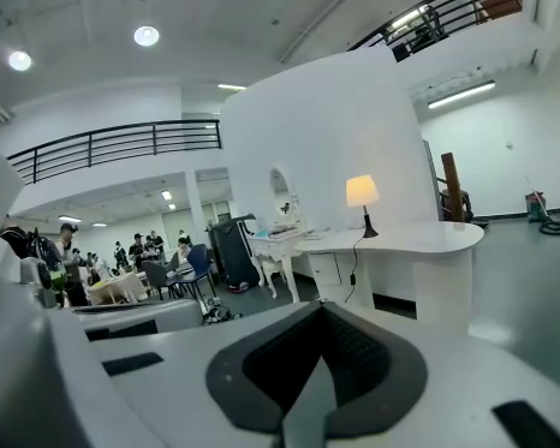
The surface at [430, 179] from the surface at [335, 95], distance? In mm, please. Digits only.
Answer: 1034
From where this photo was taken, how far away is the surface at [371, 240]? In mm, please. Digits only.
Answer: 902
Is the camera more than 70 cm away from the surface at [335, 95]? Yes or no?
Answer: yes
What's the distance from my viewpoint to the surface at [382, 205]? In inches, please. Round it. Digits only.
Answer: 47
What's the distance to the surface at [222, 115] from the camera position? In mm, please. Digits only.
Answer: 3804
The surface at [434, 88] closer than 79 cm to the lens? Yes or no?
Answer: no
